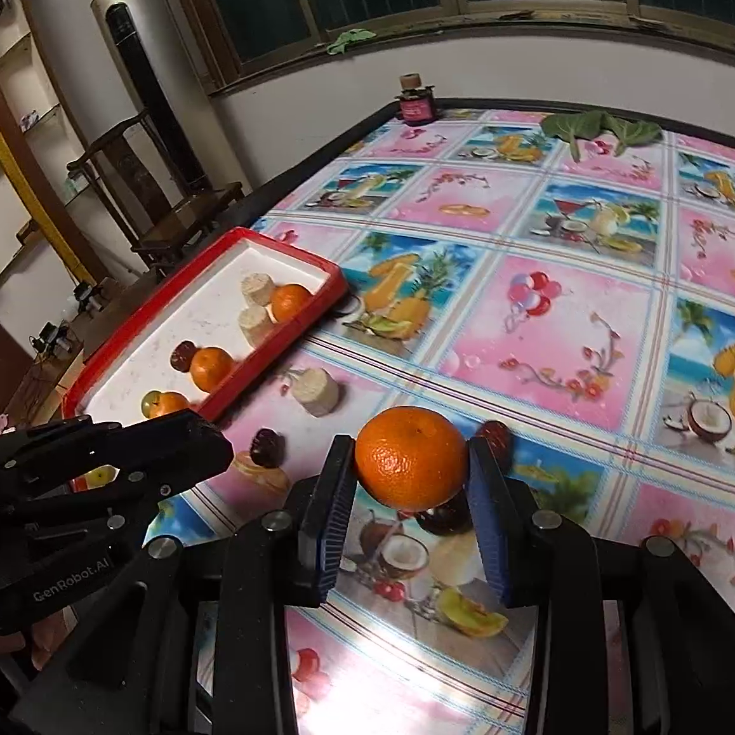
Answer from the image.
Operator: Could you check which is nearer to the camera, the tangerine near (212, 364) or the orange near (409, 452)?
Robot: The orange.
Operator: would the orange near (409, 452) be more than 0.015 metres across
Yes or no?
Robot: Yes.
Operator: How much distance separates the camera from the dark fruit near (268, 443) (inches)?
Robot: 9.3 inches.
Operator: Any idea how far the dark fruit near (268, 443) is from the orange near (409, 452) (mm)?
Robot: 162 millimetres.
